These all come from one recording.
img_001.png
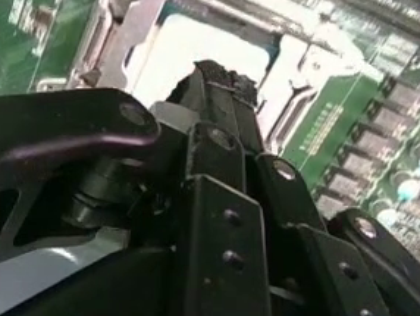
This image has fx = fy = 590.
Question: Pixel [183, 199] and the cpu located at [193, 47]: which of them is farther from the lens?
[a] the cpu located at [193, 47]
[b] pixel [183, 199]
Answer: [a]

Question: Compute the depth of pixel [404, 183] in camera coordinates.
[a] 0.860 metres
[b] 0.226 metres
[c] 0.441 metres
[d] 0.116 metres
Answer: [b]

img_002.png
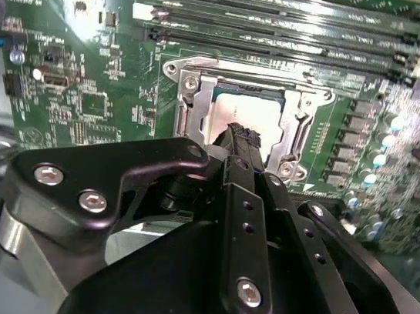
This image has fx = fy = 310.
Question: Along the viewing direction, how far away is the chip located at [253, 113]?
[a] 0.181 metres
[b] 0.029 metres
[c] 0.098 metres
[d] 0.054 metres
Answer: [a]

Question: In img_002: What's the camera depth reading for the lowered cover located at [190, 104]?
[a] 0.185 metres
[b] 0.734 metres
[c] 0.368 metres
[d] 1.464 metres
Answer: [a]

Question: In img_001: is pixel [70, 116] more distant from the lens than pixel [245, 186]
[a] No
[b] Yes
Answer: [a]

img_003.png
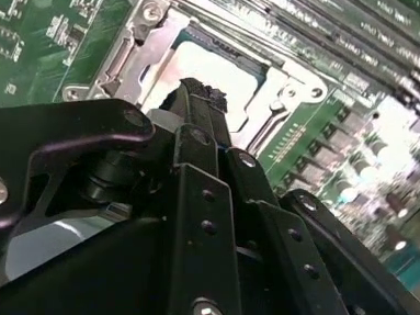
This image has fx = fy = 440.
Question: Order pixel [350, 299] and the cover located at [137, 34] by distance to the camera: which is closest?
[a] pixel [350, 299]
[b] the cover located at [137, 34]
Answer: [a]

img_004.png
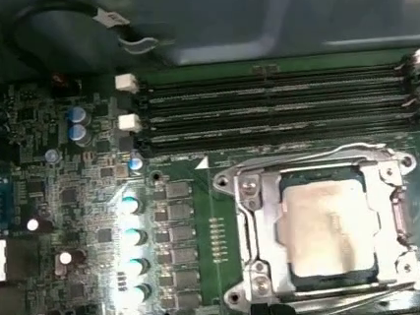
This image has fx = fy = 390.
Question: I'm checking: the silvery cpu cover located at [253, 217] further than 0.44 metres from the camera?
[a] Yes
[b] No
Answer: [b]

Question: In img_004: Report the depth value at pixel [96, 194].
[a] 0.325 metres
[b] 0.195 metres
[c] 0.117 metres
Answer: [b]

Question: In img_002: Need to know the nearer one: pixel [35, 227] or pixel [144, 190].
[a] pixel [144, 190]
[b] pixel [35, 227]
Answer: [b]

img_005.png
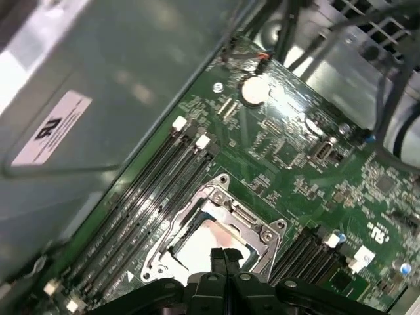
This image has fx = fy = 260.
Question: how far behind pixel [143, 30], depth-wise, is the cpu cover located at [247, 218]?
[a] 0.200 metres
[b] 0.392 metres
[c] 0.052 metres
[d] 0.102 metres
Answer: [d]

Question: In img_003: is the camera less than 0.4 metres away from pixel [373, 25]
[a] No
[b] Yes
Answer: [b]

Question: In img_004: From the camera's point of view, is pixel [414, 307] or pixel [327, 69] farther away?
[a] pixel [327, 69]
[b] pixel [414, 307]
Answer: [a]

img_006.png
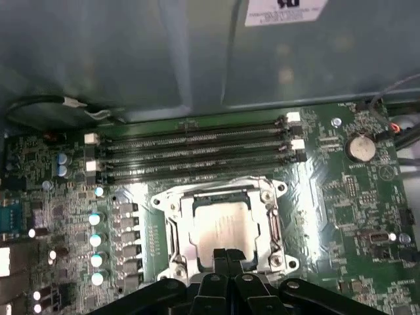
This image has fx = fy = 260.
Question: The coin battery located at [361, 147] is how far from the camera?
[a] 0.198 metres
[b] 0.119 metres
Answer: [a]

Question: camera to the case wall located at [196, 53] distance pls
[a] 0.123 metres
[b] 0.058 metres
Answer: [a]

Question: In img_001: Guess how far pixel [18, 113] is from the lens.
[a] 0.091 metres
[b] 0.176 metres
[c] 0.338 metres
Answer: [a]

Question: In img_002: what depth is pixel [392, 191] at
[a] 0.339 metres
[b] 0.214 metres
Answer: [b]

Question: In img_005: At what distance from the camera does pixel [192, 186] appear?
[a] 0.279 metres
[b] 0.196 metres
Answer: [b]

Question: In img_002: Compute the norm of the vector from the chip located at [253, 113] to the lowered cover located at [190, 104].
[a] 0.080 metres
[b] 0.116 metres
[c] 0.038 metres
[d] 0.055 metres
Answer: [c]

